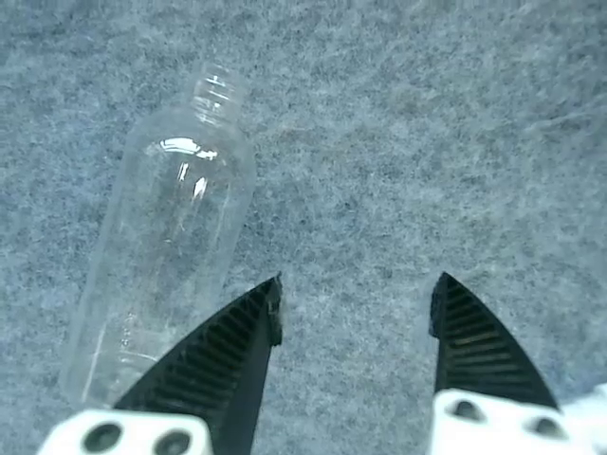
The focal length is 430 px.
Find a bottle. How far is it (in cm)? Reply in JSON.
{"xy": [184, 185], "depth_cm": 15.7}
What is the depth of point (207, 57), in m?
0.153
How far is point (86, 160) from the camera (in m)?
0.161
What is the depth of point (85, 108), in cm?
15.9
